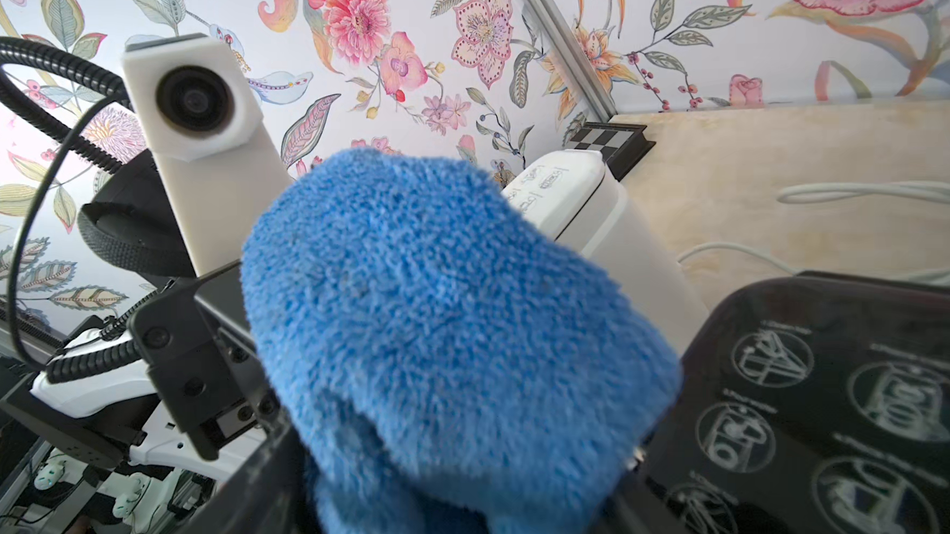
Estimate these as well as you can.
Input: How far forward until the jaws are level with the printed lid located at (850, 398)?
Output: 2.0 centimetres
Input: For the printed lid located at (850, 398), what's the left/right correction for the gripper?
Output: right 13.3 centimetres
